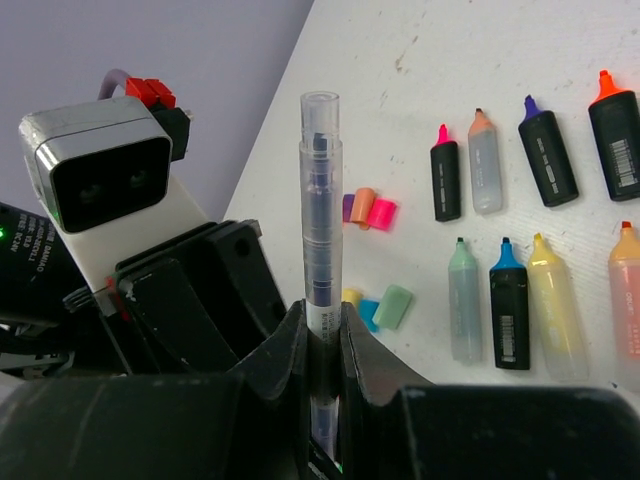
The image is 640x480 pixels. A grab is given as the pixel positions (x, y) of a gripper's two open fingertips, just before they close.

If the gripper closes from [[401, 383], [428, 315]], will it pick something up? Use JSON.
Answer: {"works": false, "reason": "misses"}

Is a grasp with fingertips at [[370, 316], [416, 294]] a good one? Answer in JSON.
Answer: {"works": false, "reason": "blocked"}

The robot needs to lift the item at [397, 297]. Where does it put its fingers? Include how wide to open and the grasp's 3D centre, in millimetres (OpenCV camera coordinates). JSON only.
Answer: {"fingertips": [[376, 294], [420, 323]], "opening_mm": 62, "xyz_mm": [65, 58, 374]}

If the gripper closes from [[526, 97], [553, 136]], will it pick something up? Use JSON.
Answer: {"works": false, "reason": "finger_hits_object"}

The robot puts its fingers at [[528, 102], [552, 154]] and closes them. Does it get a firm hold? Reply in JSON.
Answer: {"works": false, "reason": "finger_hits_object"}

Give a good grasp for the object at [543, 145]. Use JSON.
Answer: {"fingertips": [[516, 162], [578, 133]]}

